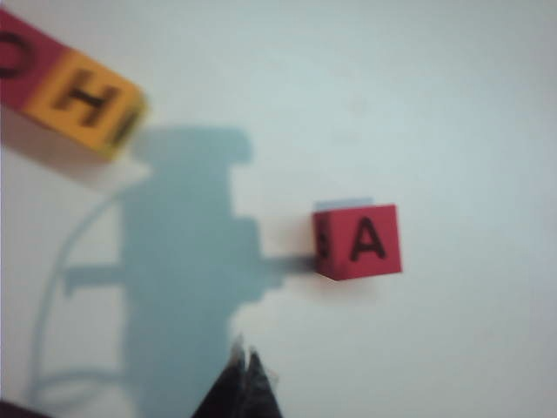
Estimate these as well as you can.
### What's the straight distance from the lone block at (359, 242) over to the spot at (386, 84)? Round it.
15cm.

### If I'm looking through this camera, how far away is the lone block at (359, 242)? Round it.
28cm.

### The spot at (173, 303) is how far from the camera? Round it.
30cm.

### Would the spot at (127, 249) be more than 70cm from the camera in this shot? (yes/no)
No.

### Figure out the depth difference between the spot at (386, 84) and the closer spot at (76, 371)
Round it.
6cm.

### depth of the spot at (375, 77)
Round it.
35cm.

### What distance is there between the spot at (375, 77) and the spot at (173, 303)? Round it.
25cm.

